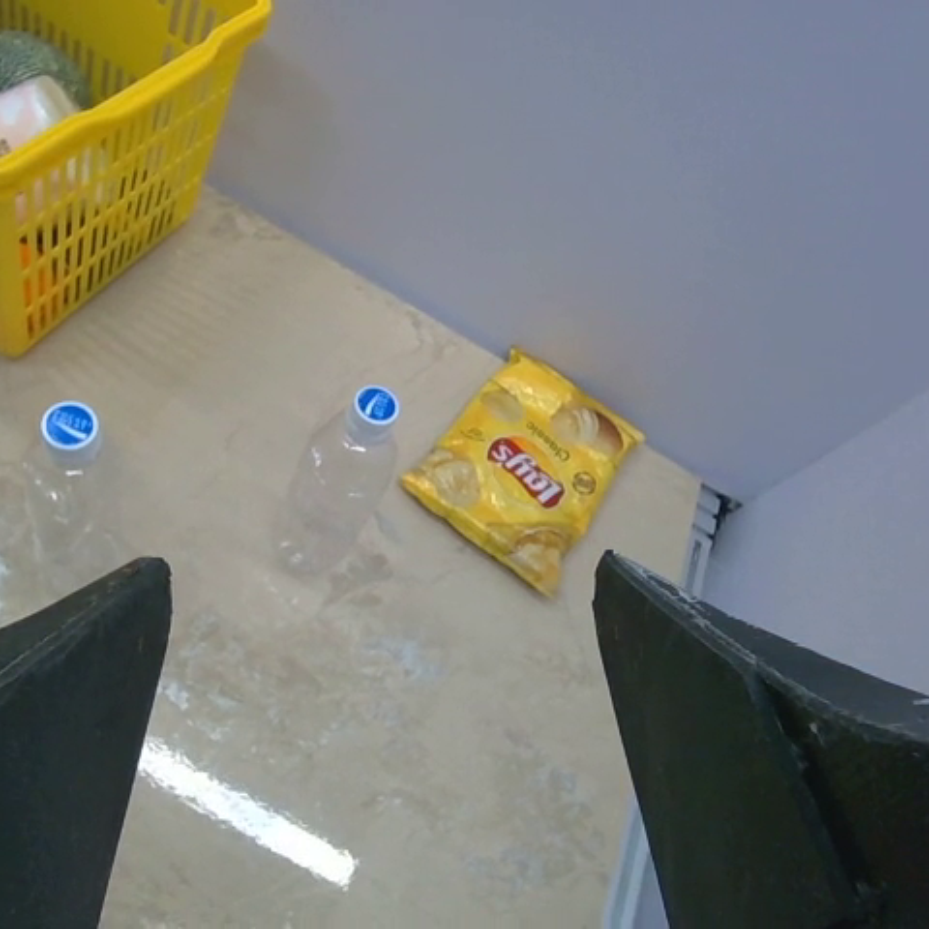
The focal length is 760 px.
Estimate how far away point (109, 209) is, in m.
0.599
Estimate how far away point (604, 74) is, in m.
0.582
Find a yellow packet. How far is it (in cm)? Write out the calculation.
Location: (519, 473)
Edge pixels: (459, 416), (593, 514)
Span in pixels = sqrt((593 - 459)^2 + (514 - 416)^2) = 166 px
True span ≈ 16.3 cm
Distance = focal length * true span / span in pixels = 760 * 16.3 / 166 = 74.6 cm
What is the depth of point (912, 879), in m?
0.062
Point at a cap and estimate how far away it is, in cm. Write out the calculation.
Location: (68, 424)
Edge pixels: (71, 401), (71, 467)
Span in pixels = 467 - 401 = 66 px
True span ≈ 3.6 cm
Distance = focal length * true span / span in pixels = 760 * 3.6 / 66 = 41.5 cm
